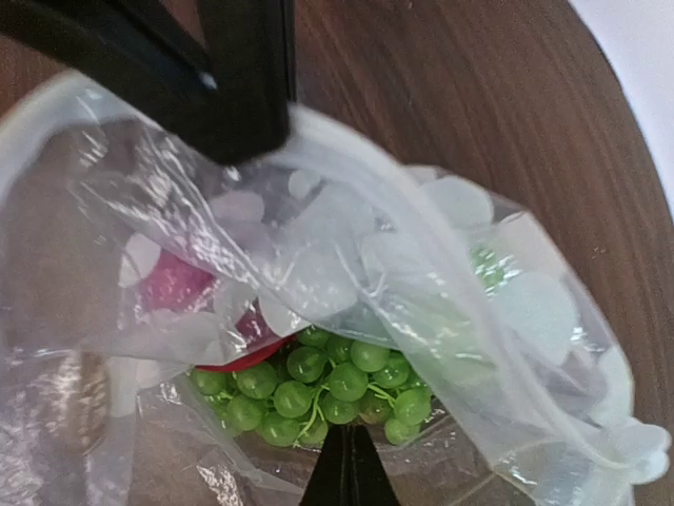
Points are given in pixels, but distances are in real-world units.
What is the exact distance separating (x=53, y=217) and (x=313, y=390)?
0.633ft

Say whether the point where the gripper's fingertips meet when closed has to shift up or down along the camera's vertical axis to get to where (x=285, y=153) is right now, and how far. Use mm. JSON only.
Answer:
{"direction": "up", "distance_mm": 73}

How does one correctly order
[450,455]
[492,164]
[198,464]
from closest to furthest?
[198,464], [450,455], [492,164]

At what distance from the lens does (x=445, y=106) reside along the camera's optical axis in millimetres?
223

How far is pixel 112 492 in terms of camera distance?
165 mm

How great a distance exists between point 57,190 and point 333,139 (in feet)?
0.711

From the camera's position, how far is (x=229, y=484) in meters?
0.178

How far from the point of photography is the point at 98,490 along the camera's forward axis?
0.162 m

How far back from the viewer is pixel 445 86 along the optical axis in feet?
0.739

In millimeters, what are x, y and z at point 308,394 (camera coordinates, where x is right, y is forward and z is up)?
(-17, 169, -72)

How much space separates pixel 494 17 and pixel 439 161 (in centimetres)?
16.1

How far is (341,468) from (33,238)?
0.757 ft

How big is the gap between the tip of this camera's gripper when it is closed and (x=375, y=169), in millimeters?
75

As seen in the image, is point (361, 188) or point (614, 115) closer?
point (361, 188)

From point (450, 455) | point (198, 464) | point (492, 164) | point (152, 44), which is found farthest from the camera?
point (492, 164)

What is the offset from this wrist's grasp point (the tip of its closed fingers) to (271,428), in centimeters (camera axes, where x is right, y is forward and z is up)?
(-3.8, 7.3, -3.6)

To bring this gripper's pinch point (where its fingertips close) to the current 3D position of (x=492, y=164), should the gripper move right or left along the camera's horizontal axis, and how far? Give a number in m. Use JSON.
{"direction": "right", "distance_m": 0.101}

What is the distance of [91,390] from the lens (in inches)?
6.77

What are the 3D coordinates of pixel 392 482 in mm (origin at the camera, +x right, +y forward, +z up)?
(32, 194, -147)

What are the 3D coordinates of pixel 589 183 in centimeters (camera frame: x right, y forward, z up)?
(20.1, 24.0, 5.4)

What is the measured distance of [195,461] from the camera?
0.177 metres

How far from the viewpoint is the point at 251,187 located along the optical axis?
0.247 feet

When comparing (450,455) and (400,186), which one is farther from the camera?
(450,455)

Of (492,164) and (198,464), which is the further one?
(492,164)

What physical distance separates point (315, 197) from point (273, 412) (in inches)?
5.46

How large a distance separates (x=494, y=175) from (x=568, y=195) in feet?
0.233

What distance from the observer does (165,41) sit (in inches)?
1.95
